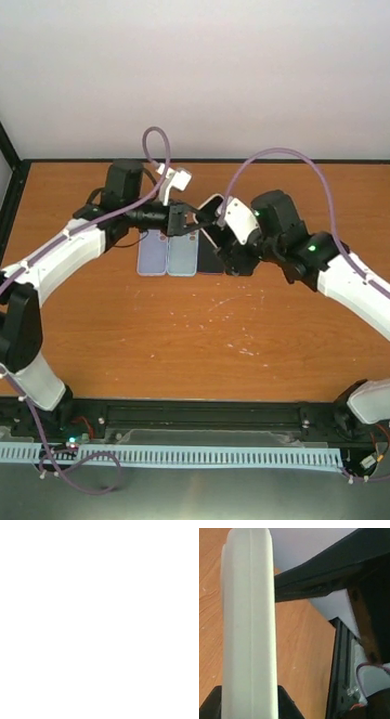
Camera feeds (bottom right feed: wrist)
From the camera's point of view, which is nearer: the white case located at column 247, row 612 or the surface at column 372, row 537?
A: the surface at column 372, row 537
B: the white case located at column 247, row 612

B

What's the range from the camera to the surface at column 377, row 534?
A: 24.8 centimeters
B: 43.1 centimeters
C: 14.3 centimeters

C

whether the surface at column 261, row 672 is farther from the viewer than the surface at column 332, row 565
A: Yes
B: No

B

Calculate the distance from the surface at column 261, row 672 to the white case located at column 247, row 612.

1.4 centimeters

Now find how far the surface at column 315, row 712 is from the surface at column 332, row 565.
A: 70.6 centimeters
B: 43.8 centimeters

B

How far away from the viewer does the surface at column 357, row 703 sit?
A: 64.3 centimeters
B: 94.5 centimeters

A

